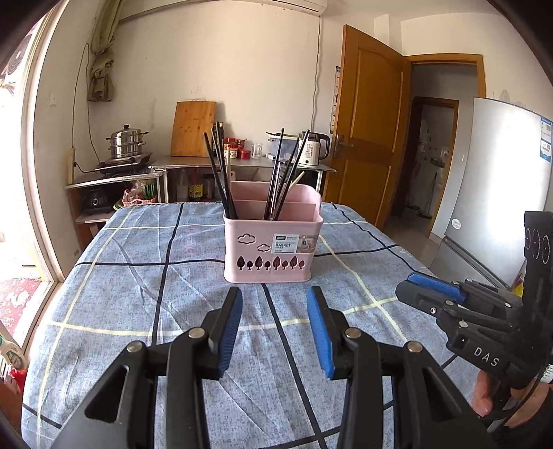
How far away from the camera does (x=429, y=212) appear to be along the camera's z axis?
3246 millimetres

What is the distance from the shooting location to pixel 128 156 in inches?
40.89

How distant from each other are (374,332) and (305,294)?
12.1 centimetres

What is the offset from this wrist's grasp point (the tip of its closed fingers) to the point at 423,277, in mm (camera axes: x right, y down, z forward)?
(135, 1, 23)

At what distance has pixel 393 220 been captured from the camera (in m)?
2.791

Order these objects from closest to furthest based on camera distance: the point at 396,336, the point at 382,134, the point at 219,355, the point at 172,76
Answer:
1. the point at 219,355
2. the point at 396,336
3. the point at 172,76
4. the point at 382,134

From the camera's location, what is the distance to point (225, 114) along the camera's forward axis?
4.600 feet

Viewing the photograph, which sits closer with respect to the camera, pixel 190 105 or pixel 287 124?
pixel 190 105

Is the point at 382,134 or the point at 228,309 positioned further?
the point at 382,134

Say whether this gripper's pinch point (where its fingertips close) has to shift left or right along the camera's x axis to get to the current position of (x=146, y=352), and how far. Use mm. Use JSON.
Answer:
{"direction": "left", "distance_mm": 52}

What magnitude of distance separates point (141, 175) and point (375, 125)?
170.9 centimetres

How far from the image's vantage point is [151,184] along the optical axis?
44.45 inches

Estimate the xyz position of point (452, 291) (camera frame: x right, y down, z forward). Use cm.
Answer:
(15.3, 4.6, 12.9)

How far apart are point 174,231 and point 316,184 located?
118.7cm

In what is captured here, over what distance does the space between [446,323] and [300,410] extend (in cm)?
15.9

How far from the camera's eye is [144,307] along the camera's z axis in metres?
0.250

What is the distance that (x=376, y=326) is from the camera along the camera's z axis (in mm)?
265

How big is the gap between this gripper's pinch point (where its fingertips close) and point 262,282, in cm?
21.4

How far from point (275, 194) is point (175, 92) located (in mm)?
1548

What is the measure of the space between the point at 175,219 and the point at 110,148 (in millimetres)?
1076

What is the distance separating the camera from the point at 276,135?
140.8cm

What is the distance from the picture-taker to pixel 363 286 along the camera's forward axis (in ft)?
1.130

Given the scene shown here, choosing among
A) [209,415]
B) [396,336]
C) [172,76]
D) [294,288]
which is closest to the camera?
[209,415]

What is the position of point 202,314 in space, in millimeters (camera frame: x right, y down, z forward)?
(-96, 103, 262)

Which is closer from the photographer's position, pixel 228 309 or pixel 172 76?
pixel 228 309

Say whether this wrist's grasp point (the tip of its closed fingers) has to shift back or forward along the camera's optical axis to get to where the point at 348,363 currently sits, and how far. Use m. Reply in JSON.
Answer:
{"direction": "back", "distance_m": 0.069}

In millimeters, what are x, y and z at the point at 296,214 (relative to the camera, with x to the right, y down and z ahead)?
(37, -37, 343)
